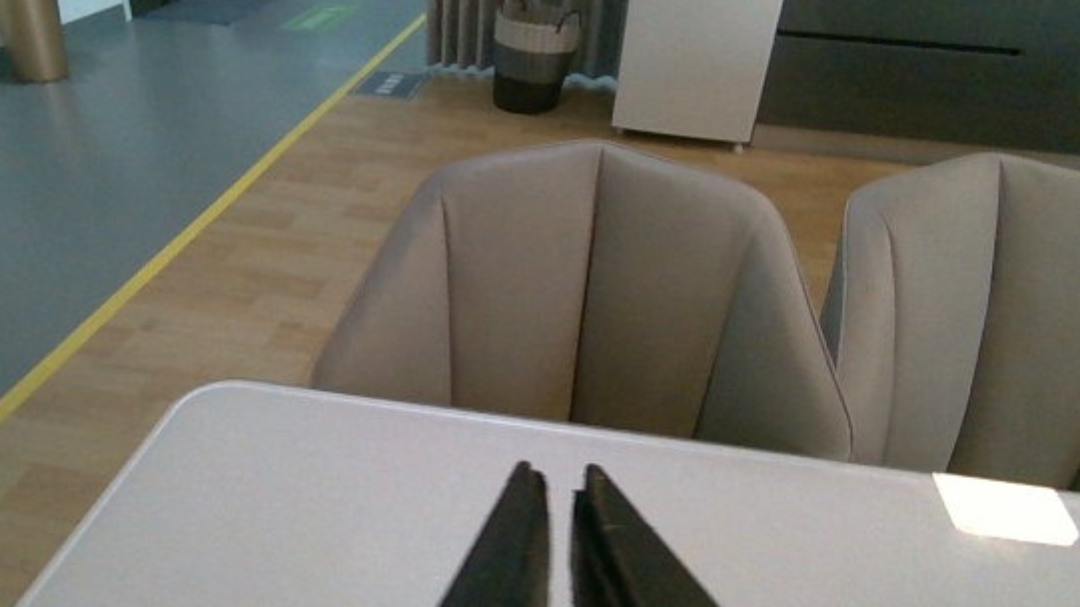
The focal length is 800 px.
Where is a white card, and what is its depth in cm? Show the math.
Position in the image: (1003, 512)
Opposite edges: (943, 502), (1072, 520)
Apparent size = sqrt((1072 - 943)^2 + (520 - 502)^2) = 130 px
True size ≈ 9.8 cm
Depth = focal length * true size / apparent size = 800 * 9.8 / 130 = 60.3 cm
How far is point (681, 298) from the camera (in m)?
0.75
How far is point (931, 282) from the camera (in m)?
0.78
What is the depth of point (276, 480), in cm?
62.2
